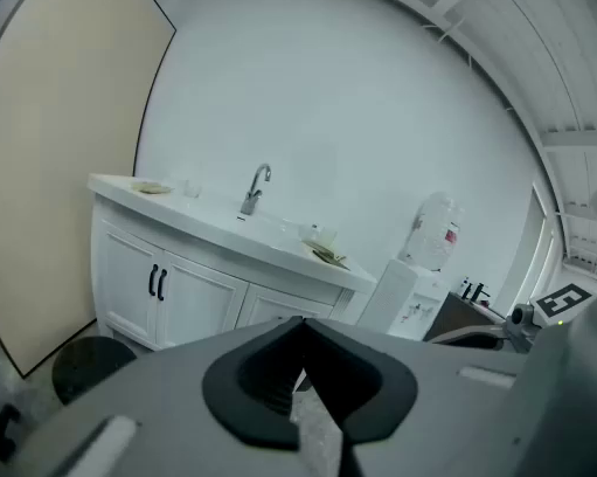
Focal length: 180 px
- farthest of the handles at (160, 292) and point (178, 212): the handles at (160, 292)
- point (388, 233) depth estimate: 101.2 centimetres
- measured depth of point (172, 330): 53.6 centimetres
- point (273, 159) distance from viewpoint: 85.7 centimetres
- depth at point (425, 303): 83.3 centimetres
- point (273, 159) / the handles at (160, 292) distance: 76.9 centimetres
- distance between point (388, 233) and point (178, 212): 105.7 centimetres
